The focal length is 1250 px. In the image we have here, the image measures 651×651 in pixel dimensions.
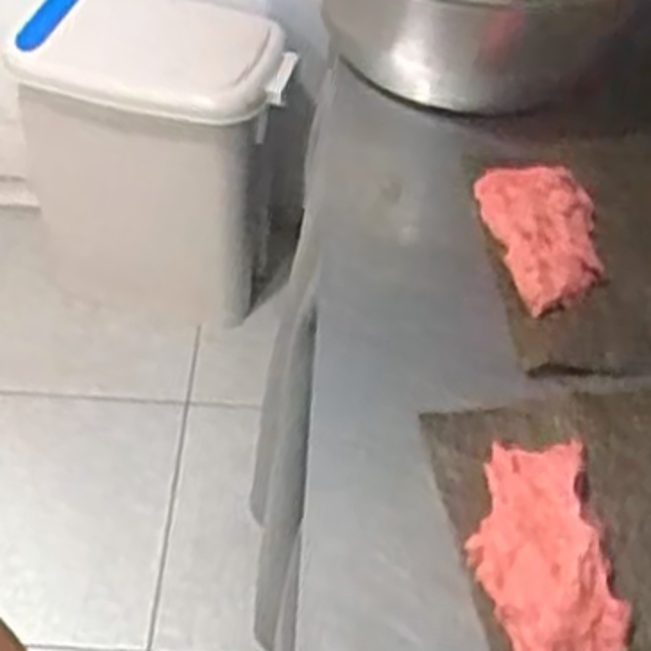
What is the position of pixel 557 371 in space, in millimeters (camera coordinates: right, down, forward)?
(131, 26, 702)

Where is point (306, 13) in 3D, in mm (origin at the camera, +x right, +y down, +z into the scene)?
(-24, -410, 1646)

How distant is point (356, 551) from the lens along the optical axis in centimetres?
61.1

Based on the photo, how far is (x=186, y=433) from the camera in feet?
5.671

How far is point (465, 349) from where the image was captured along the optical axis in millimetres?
716

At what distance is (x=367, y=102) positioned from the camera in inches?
35.83

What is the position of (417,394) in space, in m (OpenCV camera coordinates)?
(0.051, 0.038, 0.681)

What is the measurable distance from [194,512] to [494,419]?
98.4 cm

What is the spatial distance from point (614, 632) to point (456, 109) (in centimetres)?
42.7

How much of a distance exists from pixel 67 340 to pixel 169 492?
1.128ft

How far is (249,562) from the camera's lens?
4.996 feet

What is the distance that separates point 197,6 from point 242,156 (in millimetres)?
214

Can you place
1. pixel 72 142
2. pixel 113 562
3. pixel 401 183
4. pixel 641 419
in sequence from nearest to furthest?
pixel 641 419 < pixel 401 183 < pixel 113 562 < pixel 72 142

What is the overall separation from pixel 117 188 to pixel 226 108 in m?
0.251

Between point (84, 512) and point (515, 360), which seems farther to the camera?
point (84, 512)

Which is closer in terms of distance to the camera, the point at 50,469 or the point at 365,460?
the point at 365,460

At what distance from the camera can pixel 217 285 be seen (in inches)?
68.73

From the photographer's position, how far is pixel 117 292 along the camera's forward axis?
1.834 m

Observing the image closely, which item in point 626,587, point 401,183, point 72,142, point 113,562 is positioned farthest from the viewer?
point 72,142

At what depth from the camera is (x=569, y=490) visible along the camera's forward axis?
0.620m

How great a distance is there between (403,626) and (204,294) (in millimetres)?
1209

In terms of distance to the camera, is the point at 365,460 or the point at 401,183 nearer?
the point at 365,460

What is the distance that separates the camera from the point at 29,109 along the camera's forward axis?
1688mm
